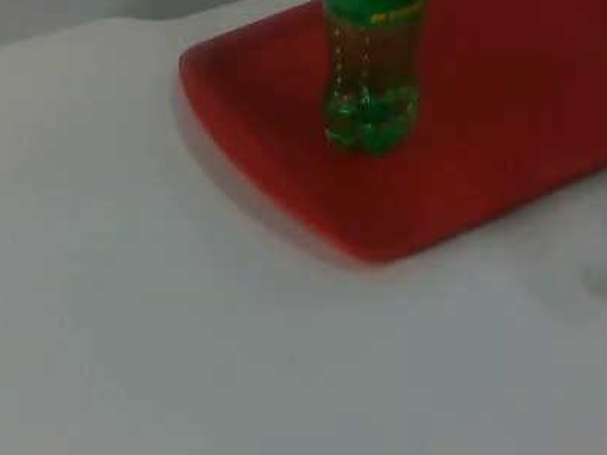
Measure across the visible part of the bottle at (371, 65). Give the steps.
True span ≈ 5.3 cm
Endpoints: (330, 65), (417, 65)
Apparent span = 417 − 330 = 87 px
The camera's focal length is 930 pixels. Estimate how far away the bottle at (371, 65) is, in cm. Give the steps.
Distance = focal length × true span / apparent span = 930 × 5.3 / 87 = 56.7 cm
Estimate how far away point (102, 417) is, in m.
0.492
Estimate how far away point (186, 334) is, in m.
0.526
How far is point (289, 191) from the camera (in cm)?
56.5
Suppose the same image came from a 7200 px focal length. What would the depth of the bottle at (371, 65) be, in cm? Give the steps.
Distance = focal length × true span / apparent span = 7200 × 5.3 / 87 = 438.6 cm
